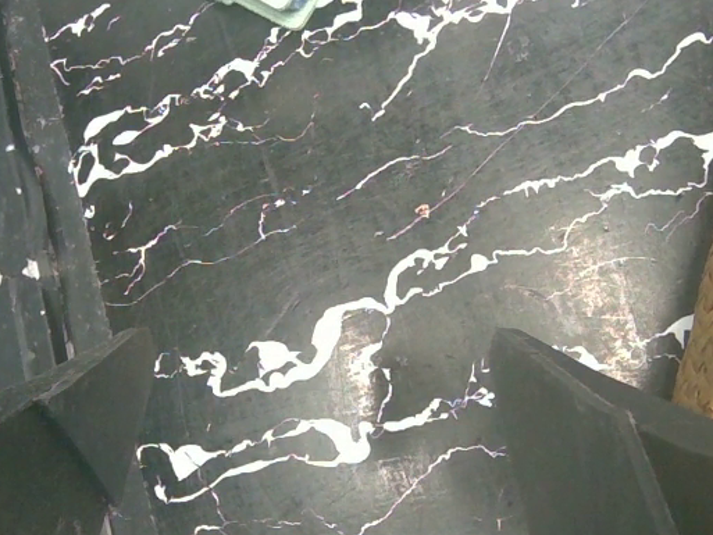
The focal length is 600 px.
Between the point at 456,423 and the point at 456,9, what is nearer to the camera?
the point at 456,423

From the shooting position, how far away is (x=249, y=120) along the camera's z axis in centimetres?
28.7

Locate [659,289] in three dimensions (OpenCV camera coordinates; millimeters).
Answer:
(112, 8, 229)

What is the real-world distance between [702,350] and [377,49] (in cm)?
18.0

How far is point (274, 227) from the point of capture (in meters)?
0.275

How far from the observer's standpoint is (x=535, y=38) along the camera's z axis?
256mm

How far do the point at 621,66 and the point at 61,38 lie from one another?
0.946 ft

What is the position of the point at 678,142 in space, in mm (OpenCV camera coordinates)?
(123, -48, 235)

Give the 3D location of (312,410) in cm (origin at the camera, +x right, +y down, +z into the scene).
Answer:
(-1.9, 6.1, 25.7)

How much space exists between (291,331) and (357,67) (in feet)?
0.406

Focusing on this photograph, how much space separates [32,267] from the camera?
12.37 inches

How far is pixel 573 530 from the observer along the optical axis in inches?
4.03

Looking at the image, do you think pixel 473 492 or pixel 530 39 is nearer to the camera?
pixel 473 492

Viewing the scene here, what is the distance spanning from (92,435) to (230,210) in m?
0.182

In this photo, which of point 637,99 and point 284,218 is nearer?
point 637,99

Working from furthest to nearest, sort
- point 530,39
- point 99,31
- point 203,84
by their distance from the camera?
point 99,31 > point 203,84 > point 530,39

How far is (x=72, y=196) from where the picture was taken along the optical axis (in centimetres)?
31.1

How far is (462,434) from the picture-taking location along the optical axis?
0.239 metres

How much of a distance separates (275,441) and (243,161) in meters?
0.129

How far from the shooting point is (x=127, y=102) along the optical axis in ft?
1.012

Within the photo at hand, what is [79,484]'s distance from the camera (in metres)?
0.104

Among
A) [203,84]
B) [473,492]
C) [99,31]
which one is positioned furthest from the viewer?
[99,31]

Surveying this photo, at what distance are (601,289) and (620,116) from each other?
70 millimetres
